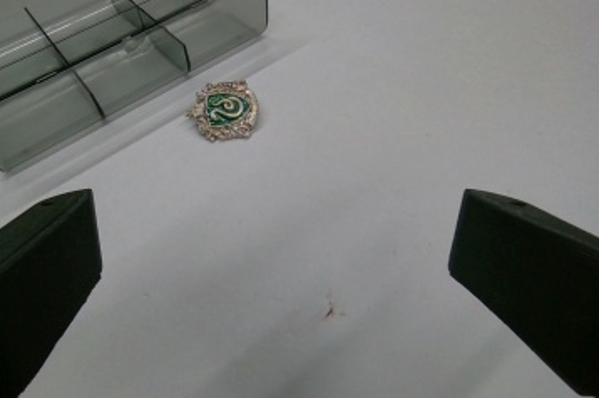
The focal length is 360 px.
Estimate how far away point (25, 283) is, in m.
0.064
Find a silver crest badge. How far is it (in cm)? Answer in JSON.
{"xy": [225, 112], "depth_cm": 19.8}
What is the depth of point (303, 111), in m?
0.205
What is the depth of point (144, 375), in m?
0.138
